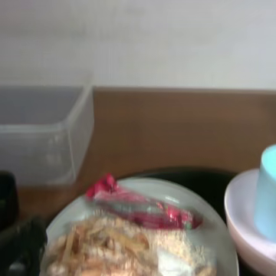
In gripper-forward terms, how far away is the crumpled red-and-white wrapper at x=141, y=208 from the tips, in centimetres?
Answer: About 13.7 centimetres.
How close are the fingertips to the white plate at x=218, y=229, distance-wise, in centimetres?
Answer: The gap is 18.1 centimetres.
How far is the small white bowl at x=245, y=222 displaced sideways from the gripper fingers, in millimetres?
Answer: Around 84 millimetres to the right.
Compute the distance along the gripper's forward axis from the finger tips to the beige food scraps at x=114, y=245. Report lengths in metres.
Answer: The beige food scraps at x=114, y=245 is 0.089 metres ahead.
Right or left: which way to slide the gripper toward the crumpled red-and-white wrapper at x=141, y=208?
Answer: It's left for the crumpled red-and-white wrapper at x=141, y=208.
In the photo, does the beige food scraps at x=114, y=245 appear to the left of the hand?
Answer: Yes.
